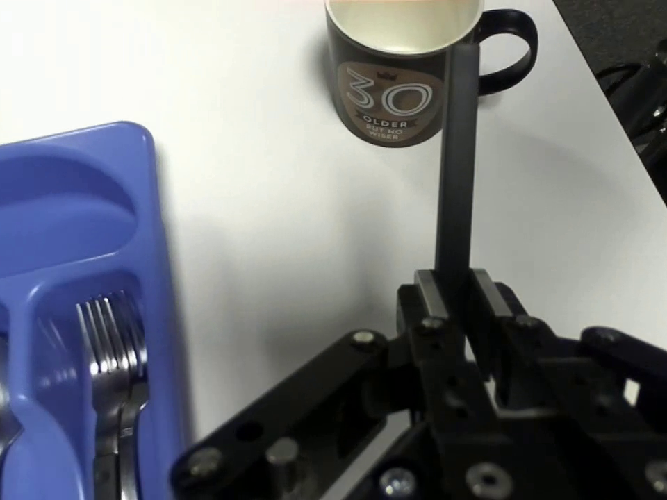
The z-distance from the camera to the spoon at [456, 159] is 164 millimetres.
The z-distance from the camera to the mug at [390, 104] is 288 millimetres.
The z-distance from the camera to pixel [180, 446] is 229 millimetres.
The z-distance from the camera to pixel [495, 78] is 311 millimetres.
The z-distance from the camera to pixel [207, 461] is 85 millimetres.
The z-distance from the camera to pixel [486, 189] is 315 millimetres.
